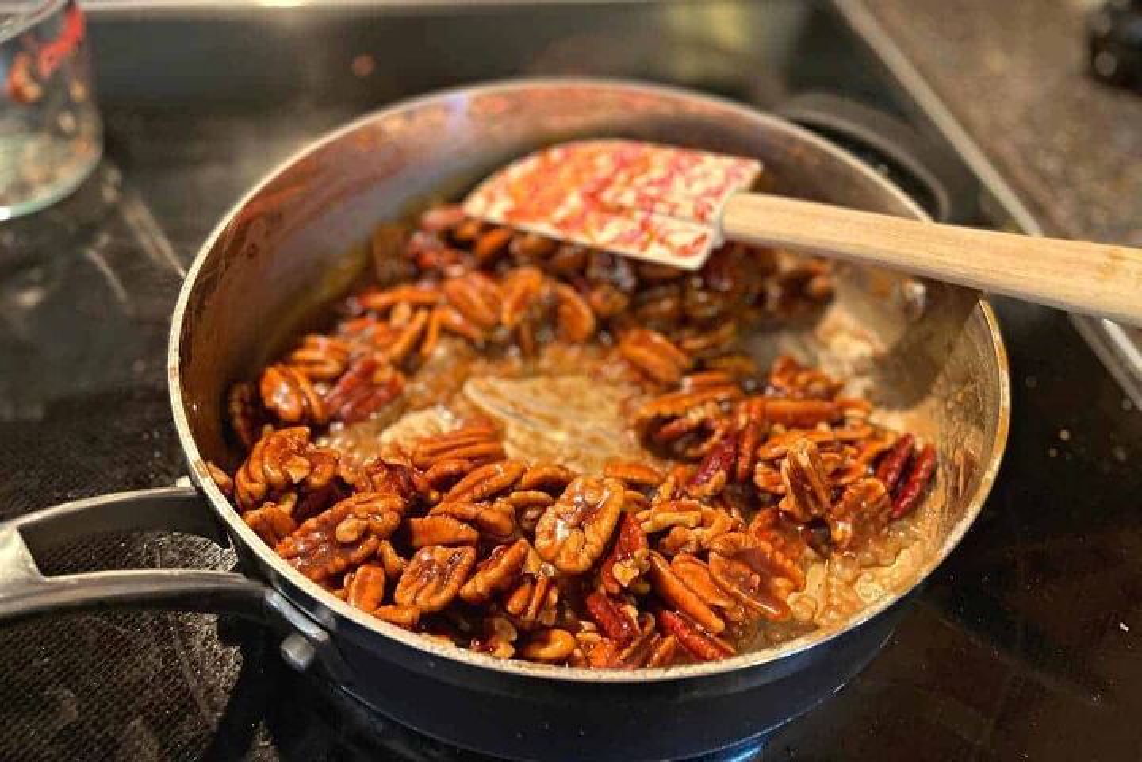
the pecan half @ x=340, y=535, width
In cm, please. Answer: 1.7 cm
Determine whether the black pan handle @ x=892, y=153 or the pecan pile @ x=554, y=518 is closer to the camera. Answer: The pecan pile
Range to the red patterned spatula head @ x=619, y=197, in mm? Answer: 540 mm
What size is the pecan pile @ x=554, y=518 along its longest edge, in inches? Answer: 8.4 in
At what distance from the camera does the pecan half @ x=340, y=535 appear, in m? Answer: 0.433 m
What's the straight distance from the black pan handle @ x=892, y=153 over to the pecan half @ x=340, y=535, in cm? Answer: 26.0 cm
